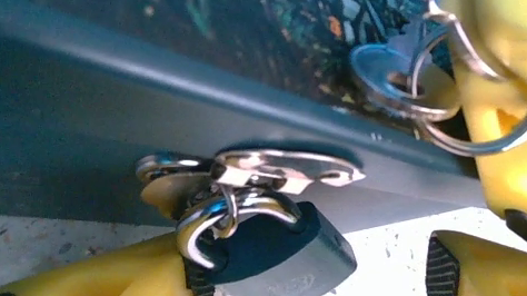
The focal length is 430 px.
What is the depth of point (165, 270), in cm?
7.0
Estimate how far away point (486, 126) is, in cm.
5.8
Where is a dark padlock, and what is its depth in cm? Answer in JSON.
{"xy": [280, 266], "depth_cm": 7.5}
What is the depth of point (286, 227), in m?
0.08
